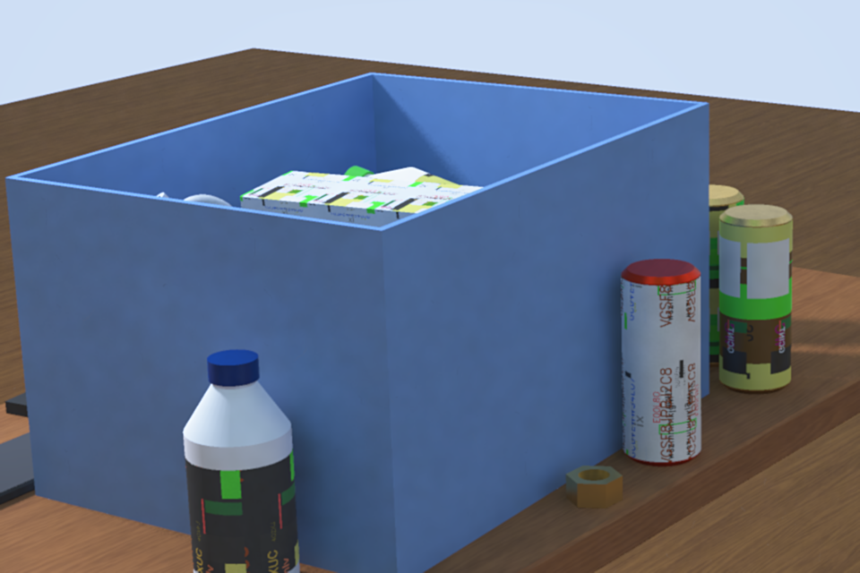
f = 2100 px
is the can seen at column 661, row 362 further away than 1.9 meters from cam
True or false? false
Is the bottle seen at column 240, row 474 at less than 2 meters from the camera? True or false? true
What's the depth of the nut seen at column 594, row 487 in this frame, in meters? approx. 1.35 meters
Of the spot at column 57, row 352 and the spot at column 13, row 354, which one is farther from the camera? the spot at column 13, row 354
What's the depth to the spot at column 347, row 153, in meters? approx. 1.65 meters
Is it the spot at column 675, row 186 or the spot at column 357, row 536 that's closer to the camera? the spot at column 357, row 536
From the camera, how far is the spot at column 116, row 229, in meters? approx. 1.31 meters
